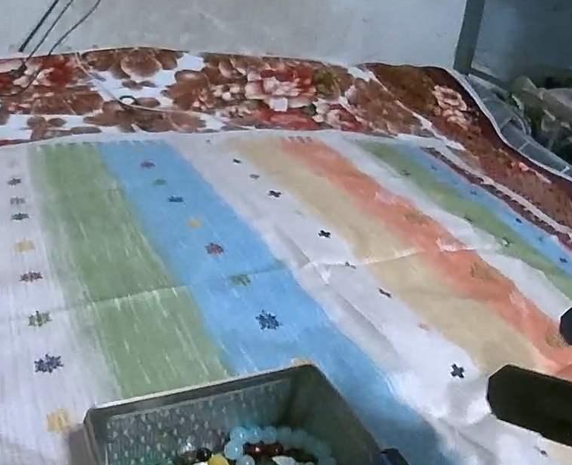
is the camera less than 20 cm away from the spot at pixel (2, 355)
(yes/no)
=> no
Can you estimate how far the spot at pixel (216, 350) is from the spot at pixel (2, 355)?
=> 17.1 cm
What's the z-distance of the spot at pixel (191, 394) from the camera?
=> 24.2 cm
